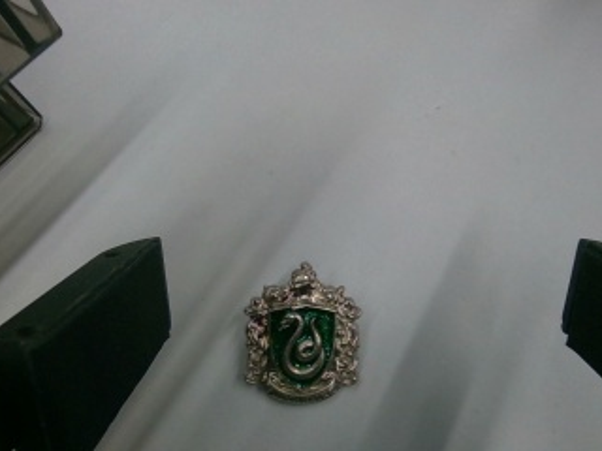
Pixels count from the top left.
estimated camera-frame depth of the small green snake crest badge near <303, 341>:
4.7 in.
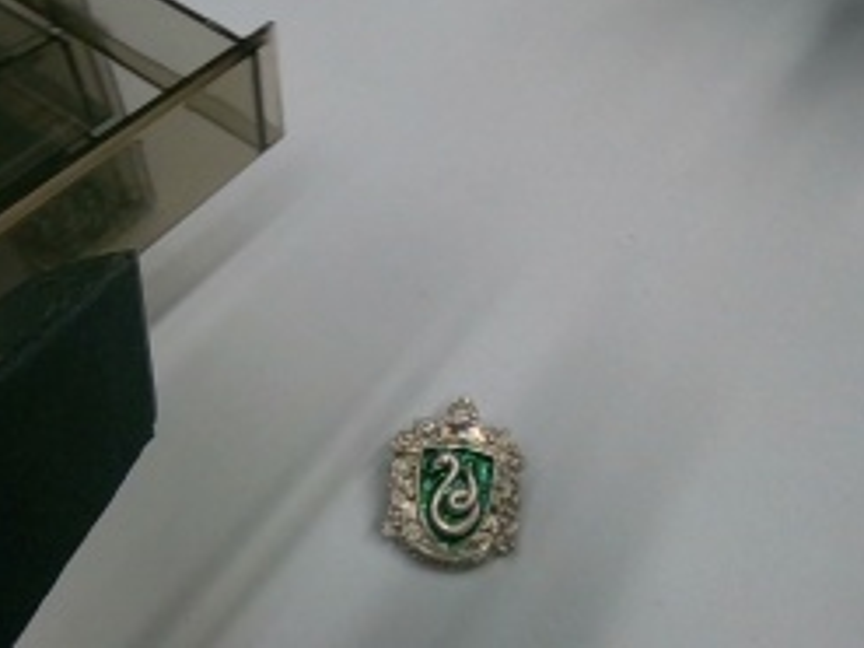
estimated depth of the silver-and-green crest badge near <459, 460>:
7.3 in.
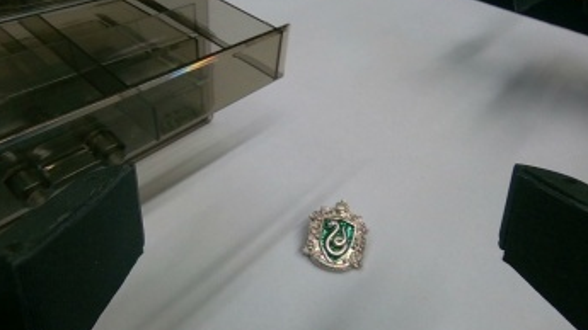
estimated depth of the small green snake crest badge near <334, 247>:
8.0 in.
